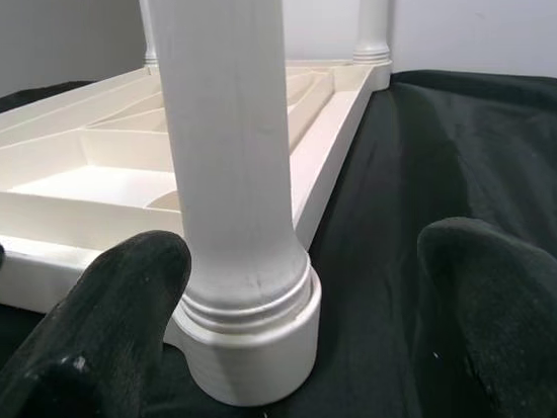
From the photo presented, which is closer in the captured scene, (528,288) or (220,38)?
(528,288)

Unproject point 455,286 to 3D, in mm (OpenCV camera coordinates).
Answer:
(38, 17, 90)

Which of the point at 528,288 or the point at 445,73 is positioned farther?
the point at 445,73

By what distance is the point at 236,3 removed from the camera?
0.321ft

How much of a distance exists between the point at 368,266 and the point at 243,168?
13.7 cm

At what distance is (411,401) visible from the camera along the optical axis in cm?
14.9

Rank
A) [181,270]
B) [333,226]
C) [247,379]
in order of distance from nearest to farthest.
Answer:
1. [181,270]
2. [247,379]
3. [333,226]

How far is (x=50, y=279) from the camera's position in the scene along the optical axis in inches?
6.62

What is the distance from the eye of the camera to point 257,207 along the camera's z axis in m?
0.120

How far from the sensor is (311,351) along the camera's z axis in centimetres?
15.4

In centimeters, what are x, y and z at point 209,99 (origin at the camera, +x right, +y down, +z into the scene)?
(-1.8, -2.8, 10.5)

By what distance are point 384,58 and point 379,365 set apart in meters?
0.486

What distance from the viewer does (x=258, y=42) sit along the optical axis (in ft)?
0.341

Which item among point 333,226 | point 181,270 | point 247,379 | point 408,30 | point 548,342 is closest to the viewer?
point 548,342

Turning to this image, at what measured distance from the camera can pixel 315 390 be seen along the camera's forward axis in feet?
0.506

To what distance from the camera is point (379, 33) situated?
0.544 metres

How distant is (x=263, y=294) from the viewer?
0.129 metres

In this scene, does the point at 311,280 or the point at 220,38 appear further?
the point at 311,280

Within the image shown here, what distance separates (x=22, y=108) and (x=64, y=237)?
0.244 m

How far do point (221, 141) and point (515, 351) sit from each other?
8.0 centimetres

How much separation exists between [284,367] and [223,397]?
25 millimetres

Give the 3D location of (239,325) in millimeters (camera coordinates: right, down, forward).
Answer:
(-12, 37, 130)

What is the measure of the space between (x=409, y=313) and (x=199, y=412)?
0.337ft
